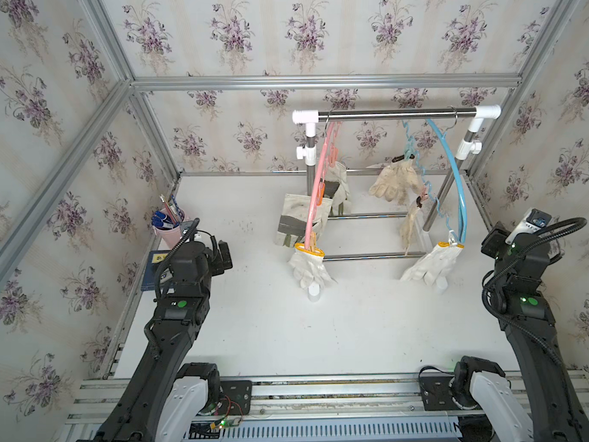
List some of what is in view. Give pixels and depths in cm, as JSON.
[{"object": "blue pens in bucket", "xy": [171, 216], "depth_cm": 98.0}]
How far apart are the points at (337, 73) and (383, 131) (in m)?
0.294
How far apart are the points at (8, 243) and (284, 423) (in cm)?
66.9
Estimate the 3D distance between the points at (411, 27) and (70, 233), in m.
1.038
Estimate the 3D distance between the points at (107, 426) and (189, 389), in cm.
21.0
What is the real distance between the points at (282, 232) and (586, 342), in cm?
82.8
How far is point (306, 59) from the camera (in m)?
0.953
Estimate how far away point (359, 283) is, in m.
0.935
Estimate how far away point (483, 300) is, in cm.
59.7
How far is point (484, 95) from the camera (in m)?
1.040
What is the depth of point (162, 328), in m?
0.531
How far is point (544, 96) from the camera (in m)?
0.916
